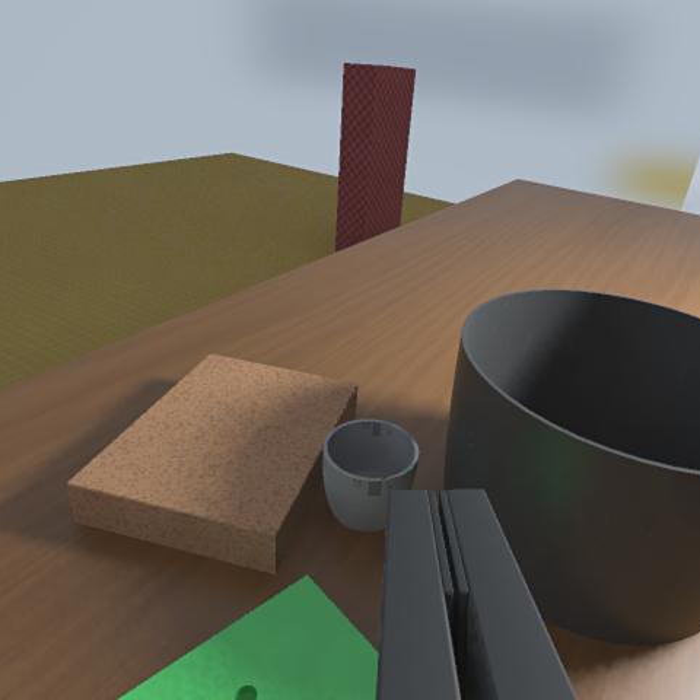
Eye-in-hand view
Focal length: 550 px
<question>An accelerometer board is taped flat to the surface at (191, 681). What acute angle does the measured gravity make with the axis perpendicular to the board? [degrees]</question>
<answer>around 0°</answer>
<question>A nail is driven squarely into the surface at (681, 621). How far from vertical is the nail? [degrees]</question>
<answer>around 84°</answer>
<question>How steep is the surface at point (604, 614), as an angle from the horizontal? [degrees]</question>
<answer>around 84°</answer>
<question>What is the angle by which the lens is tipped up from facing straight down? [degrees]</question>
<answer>around 61°</answer>
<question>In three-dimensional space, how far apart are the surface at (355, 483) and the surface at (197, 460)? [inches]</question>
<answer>around 4 in</answer>
